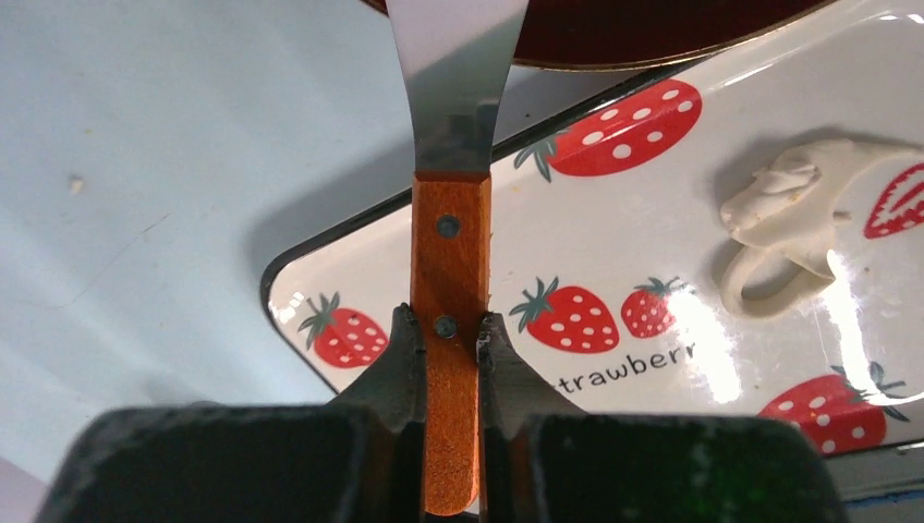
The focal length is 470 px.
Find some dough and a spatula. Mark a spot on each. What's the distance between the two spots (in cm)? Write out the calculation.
Dough: pixel (780, 218), depth ≈ 21.0 cm
Spatula: pixel (457, 35), depth ≈ 9.9 cm
Gap across the image ≈ 14.7 cm
Depth gap = 21.0 − 9.9 = 11.1 cm
Total distance = √(gap across the image² + depth gap²) = √(14.7² + 11.1²) = 18.4 cm
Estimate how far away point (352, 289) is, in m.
0.28
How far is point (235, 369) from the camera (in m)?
0.34
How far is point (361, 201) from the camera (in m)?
0.25
